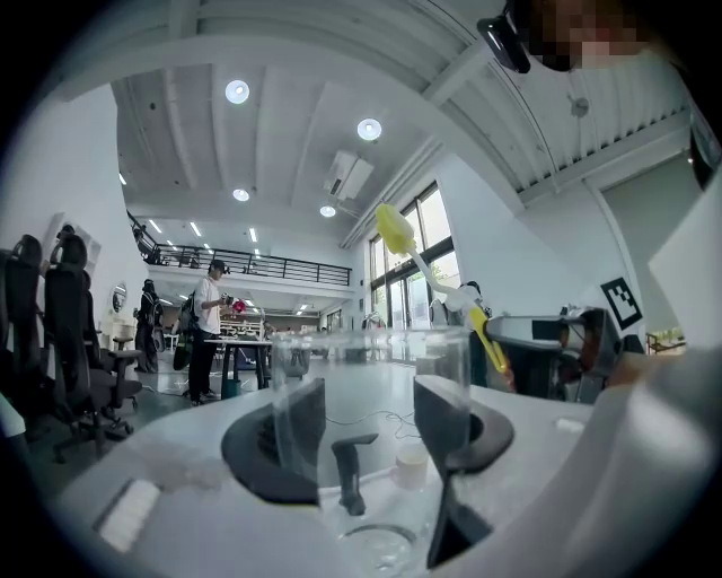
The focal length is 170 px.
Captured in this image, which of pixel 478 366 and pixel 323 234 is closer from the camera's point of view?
pixel 478 366

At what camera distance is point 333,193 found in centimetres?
406.0

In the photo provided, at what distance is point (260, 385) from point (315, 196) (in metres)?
5.84

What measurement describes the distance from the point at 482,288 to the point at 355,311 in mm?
4304

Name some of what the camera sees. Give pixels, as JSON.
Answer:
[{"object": "brush", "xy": [397, 231]}, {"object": "cup", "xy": [371, 395]}]

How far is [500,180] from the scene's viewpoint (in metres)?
1.30

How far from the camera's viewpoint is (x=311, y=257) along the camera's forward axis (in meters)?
6.14

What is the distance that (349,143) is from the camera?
11.560 feet

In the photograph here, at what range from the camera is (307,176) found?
179.10 inches

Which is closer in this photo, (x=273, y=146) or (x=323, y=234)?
(x=273, y=146)

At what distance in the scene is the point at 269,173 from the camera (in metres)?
4.31

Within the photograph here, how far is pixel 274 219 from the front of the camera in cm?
555.3

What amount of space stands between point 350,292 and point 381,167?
427.0 cm

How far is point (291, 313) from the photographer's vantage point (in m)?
7.18

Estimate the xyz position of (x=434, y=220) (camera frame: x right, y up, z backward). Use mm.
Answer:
(1553, 1668, -3486)

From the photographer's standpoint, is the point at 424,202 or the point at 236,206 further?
the point at 236,206

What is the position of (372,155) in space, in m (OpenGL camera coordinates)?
(0.189, 3.743, -3.794)

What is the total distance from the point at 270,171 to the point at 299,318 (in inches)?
230.52
